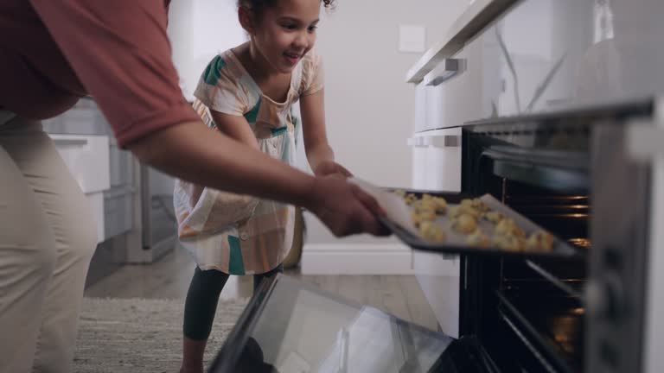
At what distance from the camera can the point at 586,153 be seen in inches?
17.1

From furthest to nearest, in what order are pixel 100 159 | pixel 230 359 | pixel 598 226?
pixel 100 159
pixel 230 359
pixel 598 226

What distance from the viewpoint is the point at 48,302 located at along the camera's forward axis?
40.3 inches

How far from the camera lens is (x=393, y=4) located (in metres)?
2.43

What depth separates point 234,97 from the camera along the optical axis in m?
1.17

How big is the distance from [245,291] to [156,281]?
419 millimetres

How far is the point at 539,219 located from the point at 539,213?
1cm

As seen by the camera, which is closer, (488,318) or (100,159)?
(488,318)

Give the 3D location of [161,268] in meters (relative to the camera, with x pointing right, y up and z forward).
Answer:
(-0.80, -0.38, 2.50)

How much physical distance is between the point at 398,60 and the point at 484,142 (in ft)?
5.37

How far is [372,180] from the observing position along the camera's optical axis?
2475 mm

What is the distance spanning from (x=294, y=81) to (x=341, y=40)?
1.25 meters

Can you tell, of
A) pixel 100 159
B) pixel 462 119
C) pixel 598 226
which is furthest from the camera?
pixel 100 159

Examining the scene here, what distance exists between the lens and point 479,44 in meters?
1.07

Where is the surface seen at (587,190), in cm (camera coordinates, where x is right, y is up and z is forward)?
(23, 0, 47)

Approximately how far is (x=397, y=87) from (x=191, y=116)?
1.93 m

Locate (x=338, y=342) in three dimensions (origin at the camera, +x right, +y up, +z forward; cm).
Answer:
(1, -27, 93)

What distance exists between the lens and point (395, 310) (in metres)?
1.93

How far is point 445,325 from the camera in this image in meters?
1.35

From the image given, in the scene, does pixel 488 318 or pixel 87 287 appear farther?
pixel 87 287

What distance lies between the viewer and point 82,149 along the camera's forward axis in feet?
6.73

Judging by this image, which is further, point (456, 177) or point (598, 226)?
point (456, 177)

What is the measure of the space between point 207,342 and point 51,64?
3.24 feet
